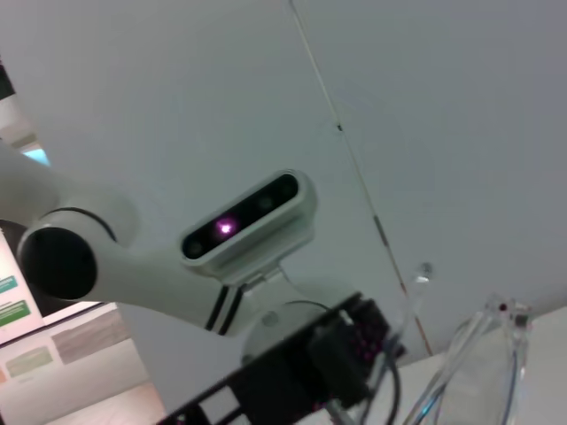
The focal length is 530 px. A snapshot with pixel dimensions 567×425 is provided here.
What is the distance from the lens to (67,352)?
5.511 m

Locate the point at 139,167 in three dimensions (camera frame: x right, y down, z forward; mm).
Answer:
(-199, -61, 715)

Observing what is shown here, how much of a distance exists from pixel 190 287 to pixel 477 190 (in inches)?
16.37

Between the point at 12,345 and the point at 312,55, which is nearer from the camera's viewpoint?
the point at 312,55

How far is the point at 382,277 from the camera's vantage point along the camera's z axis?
71.7 centimetres

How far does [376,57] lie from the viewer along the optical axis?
0.671 m

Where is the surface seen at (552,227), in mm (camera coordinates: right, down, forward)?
(338, 17, 697)

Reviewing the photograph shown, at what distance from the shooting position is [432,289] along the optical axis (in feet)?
2.349

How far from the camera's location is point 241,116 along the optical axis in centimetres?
69.3

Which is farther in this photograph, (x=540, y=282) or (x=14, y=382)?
(x=14, y=382)

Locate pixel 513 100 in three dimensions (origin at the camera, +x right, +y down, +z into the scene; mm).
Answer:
(279, -141, 674)

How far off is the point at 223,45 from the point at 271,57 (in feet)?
0.205

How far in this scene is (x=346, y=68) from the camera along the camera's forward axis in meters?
0.675

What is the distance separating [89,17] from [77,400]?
388.2 centimetres

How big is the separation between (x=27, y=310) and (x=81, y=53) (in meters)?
7.023

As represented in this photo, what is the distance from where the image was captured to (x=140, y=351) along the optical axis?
2.509 ft

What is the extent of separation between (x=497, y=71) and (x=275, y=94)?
0.904ft

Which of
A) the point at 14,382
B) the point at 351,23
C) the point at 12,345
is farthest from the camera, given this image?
the point at 12,345

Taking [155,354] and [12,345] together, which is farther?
[12,345]

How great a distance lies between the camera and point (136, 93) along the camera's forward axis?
2.293 ft

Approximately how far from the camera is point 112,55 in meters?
0.694

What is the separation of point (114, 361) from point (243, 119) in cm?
441.6

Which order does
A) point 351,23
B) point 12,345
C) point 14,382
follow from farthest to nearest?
1. point 12,345
2. point 14,382
3. point 351,23
